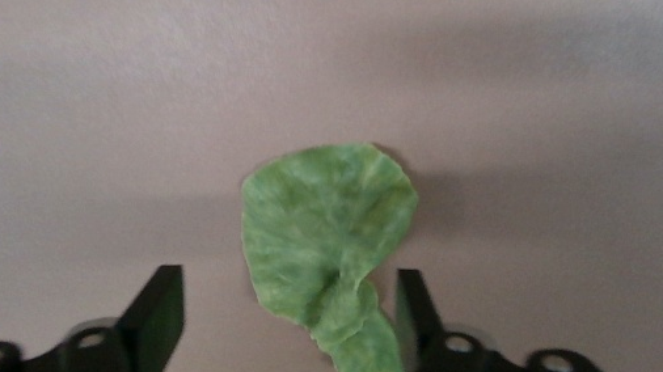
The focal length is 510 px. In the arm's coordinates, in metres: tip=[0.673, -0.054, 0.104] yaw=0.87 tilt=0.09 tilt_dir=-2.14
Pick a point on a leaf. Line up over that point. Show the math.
Leaf: pixel (325, 244)
Spot straight below the gripper: (317, 214)
Error right in the image ~ 0.004 m
Error up in the image ~ -0.015 m
Image right, in the arm's axes = (cos(yaw), sin(yaw)) = (cos(0.87), sin(0.87)) = (0.645, 0.764)
Image up, in the arm's axes = (-sin(yaw), cos(yaw)) = (-0.764, 0.645)
Move = error right * image right + error up * image up = 0.004 * (0.645, 0.764) + (-0.015) * (-0.764, 0.645) = (0.014, -0.007) m
Target = tip + move = (0.673, -0.054) + (0.014, -0.007) = (0.687, -0.061) m
Length of the move = sqrt(0.014**2 + (-0.007)**2) = 0.016 m
Lined up already (within 0.02 m)? 0.016 < 0.02, so yes
